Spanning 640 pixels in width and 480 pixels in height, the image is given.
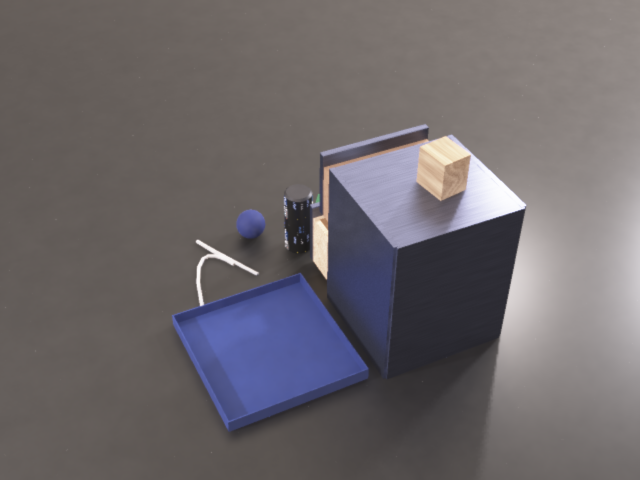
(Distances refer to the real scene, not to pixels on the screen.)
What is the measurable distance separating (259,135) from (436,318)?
76.8 cm

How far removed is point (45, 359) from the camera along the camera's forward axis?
153.0cm

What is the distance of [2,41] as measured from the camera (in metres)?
2.38

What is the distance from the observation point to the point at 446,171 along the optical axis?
53.80 inches

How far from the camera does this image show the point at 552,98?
2181 mm

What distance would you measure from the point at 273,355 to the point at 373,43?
3.716ft

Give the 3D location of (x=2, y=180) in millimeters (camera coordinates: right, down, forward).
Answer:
(-676, -127, 1914)

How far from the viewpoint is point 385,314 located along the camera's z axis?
1415mm

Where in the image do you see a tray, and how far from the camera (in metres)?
[268, 350], 1.546 metres

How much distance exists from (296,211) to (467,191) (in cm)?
37.4

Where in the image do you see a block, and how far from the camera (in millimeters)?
[443, 168], 1362 millimeters

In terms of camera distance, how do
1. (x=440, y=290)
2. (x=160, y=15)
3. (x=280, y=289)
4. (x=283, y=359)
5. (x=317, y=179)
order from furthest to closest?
(x=160, y=15) → (x=317, y=179) → (x=280, y=289) → (x=283, y=359) → (x=440, y=290)

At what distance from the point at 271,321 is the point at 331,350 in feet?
0.41

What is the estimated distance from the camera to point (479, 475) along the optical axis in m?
1.36

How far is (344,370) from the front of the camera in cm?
151.2

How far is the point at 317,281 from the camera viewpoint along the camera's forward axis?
168.3 centimetres

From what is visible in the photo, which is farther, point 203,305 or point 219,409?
point 203,305

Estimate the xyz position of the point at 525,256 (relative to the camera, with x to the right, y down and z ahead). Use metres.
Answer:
(0.398, 0.032, 1.741)

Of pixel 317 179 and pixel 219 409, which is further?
pixel 317 179
